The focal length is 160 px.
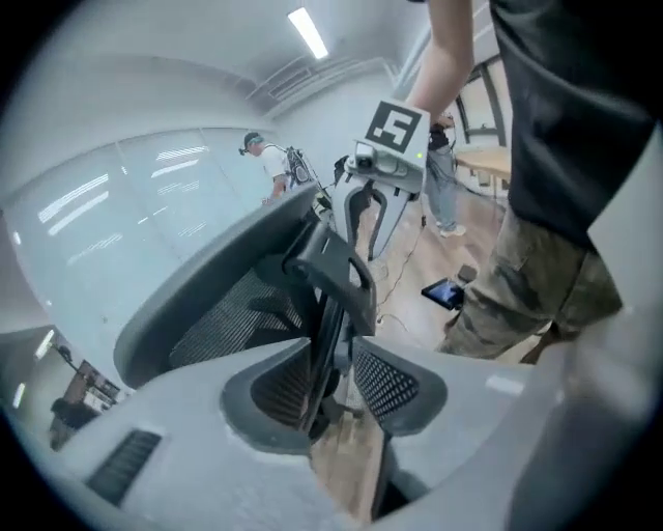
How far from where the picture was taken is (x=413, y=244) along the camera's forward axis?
1.559 meters

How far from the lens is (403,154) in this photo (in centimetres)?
15.3

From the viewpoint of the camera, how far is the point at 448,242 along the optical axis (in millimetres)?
1354

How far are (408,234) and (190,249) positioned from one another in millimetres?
2268

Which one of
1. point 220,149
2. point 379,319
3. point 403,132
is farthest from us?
point 220,149

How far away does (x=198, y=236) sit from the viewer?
1.204 meters

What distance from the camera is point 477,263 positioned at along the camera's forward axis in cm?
102.3

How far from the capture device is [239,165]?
172.8 centimetres

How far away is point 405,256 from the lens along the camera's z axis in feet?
4.833

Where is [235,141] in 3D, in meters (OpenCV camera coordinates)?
(-1.348, -1.718, 1.653)

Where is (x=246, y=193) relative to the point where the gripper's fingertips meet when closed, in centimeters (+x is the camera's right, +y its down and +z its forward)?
(-113.7, -98.2, 169.9)

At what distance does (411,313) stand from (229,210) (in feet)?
6.779

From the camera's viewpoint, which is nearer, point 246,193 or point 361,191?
point 361,191

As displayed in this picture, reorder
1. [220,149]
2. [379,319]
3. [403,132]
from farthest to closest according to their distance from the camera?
[220,149] > [379,319] > [403,132]

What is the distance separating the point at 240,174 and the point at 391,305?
2322mm

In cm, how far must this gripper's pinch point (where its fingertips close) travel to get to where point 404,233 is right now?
191.8

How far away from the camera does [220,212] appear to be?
1.445 meters

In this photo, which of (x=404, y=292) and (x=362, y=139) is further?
(x=404, y=292)

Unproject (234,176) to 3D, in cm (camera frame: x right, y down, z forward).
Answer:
(-123.3, -110.6, 164.8)

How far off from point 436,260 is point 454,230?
1.583 ft

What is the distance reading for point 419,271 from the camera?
1.269 meters

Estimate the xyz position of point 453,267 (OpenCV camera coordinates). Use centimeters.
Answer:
(102.7, 2.7, 113.0)

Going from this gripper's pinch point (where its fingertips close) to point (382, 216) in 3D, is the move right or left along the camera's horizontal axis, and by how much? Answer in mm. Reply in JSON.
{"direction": "right", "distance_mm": 55}

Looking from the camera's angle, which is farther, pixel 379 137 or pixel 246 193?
pixel 246 193

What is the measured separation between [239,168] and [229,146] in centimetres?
34.6

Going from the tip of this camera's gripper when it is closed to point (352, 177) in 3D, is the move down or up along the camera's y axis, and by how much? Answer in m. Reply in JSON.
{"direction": "up", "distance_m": 0.168}

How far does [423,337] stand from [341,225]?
1.003m
